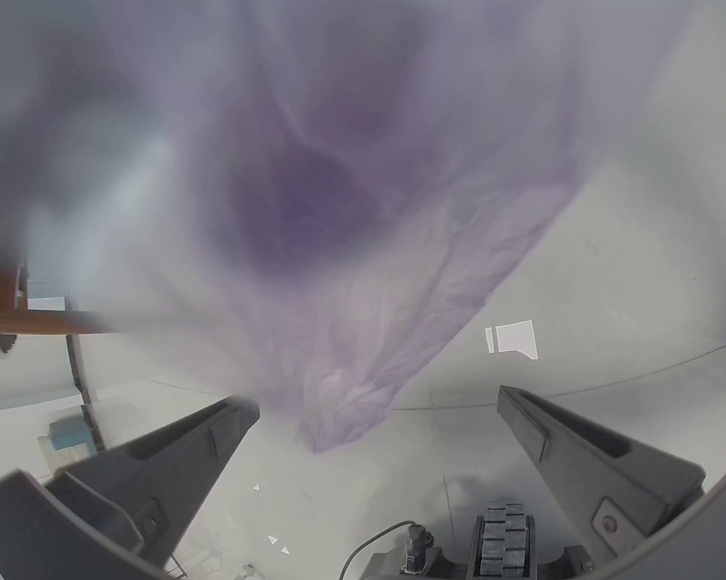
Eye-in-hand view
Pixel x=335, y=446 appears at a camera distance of 0.405 m.
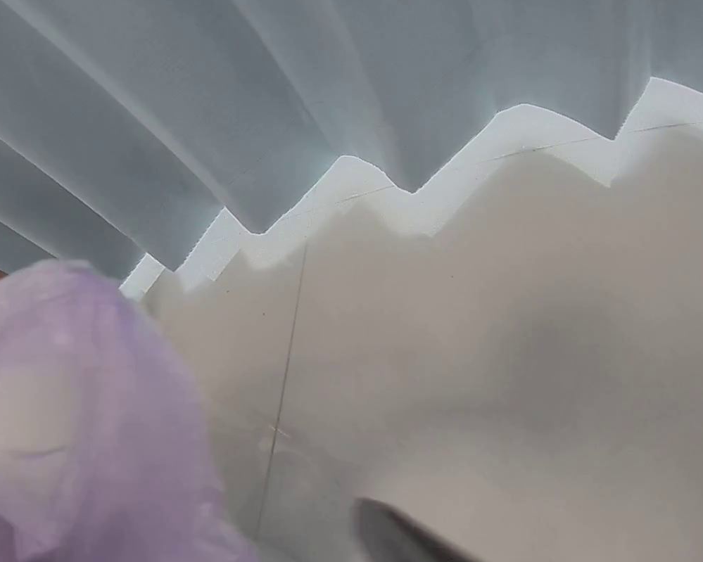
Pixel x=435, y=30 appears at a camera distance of 0.311 m.
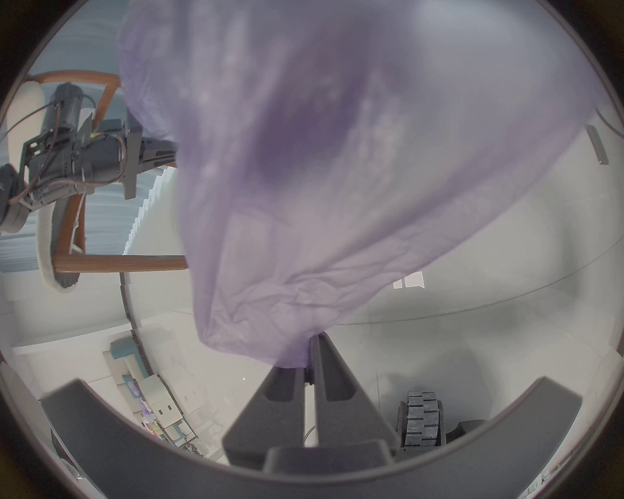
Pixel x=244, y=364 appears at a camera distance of 0.475 m.
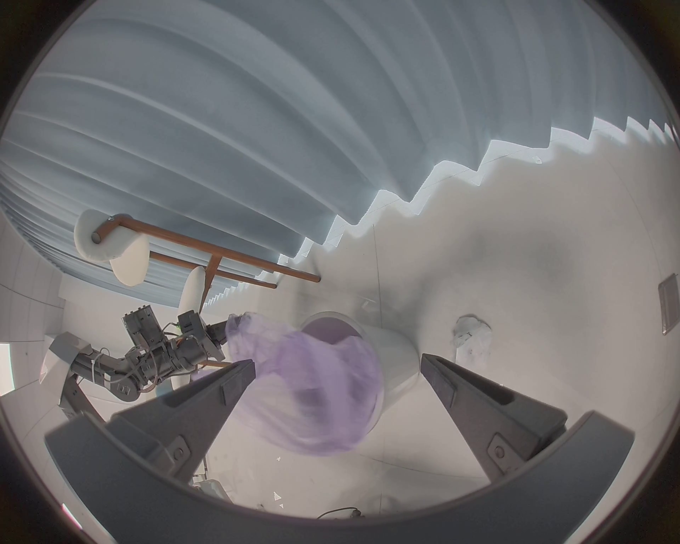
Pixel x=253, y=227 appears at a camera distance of 0.689 m.
